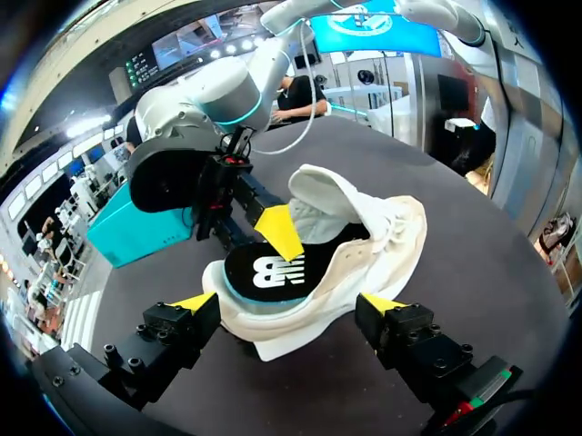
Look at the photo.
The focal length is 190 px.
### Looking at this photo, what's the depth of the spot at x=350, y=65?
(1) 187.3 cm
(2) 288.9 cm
2

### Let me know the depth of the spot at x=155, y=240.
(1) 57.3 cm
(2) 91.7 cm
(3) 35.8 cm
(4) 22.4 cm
3

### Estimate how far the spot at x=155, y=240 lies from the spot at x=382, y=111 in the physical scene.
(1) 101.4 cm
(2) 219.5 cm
2

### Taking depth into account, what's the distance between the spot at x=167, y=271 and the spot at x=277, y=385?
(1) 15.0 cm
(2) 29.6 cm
2

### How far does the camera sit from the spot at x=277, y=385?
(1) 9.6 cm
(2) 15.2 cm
2

